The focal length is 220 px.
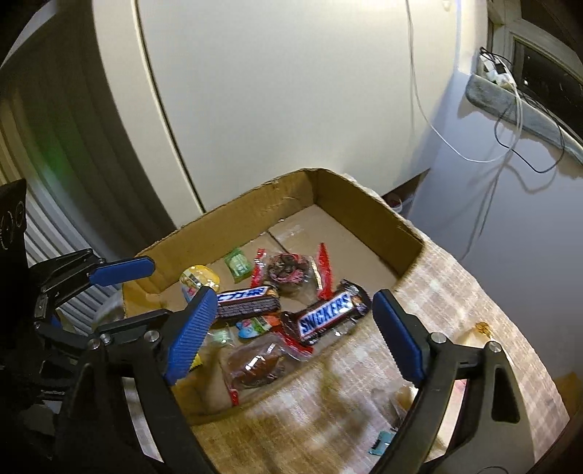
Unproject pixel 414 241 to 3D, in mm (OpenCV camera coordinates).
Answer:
(112, 10, 185)

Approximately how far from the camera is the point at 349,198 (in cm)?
24.6

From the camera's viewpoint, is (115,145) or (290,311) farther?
(115,145)

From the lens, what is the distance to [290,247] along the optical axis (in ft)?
0.837

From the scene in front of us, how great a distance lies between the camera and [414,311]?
196mm

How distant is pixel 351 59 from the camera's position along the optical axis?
231 mm

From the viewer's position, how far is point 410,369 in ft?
0.203

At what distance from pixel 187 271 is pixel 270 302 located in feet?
0.321

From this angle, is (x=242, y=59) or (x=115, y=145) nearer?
(x=242, y=59)

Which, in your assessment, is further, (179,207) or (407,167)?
(407,167)

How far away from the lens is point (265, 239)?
0.880 ft

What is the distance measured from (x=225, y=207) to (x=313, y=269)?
112 mm

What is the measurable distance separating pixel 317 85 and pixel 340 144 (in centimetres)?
11.1

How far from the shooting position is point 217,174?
249 mm

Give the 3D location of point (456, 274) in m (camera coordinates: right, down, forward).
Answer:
(0.196, 0.052, 0.212)

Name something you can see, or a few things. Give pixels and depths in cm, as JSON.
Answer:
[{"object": "glossy Snickers", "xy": [326, 315], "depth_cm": 18.1}]

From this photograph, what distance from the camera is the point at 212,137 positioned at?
215 millimetres

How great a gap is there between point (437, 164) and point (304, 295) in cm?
60.0
